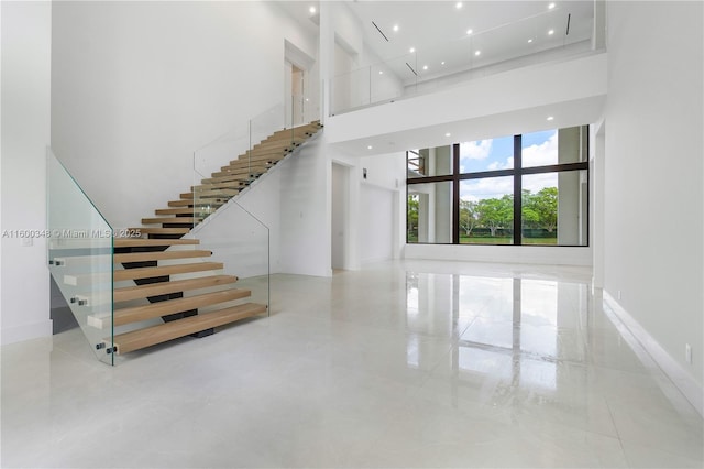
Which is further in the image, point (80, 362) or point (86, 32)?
point (86, 32)

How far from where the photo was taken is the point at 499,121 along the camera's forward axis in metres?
6.53

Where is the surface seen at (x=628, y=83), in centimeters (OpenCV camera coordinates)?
(331, -181, 393)

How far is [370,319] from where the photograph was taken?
4.21 metres

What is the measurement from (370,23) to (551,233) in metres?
8.87

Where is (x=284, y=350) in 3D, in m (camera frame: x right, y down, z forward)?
(-0.65, 1.12, 3.16)

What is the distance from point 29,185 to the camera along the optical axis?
3.66 m

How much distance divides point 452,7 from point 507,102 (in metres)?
4.76

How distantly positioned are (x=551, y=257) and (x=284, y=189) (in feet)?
28.8

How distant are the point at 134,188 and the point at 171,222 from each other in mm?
1005

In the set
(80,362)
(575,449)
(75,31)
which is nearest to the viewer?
(575,449)

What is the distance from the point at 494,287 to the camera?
649 cm

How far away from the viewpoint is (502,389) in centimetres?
238

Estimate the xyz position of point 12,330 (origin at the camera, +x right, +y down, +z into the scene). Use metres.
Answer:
(-3.62, 1.03, 3.50)

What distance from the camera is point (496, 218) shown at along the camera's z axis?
38.7ft

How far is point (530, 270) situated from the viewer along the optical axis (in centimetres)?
923

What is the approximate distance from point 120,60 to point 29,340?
475cm

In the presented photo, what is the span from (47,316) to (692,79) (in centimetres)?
635

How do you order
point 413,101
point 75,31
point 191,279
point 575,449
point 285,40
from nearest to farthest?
point 575,449 < point 191,279 < point 75,31 < point 413,101 < point 285,40

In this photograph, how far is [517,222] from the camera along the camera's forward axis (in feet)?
37.3

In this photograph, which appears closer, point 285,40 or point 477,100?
point 477,100

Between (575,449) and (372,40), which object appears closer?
(575,449)

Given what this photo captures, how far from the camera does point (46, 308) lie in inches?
149
